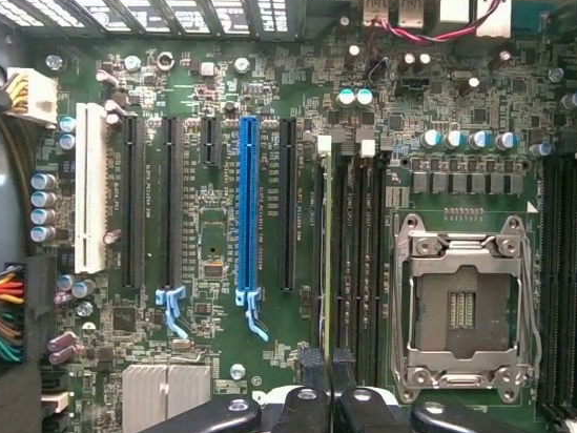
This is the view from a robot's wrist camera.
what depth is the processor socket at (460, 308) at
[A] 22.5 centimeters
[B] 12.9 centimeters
[A]
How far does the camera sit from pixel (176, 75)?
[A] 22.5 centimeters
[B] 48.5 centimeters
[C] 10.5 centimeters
[A]
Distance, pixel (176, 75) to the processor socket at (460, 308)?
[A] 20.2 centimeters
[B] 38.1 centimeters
[A]
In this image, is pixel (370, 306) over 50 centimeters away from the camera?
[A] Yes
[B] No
[B]
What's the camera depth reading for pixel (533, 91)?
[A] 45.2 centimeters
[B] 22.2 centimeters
[B]
